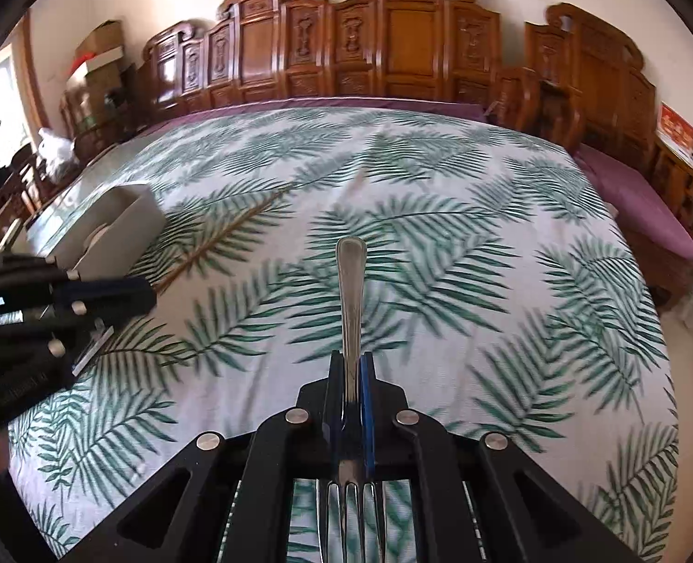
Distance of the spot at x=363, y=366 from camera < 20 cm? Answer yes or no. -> yes
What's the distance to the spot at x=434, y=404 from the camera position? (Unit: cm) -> Roughly 14.3 cm from the viewpoint.
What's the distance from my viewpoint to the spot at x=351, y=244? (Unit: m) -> The spot at x=351, y=244 sits about 0.174 m away.
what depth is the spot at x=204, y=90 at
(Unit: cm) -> The spot at x=204, y=90 sits about 114.5 cm away.
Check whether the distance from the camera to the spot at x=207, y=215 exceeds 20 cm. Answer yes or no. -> yes
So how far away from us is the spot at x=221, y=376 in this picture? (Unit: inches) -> Looks like 6.3 in.
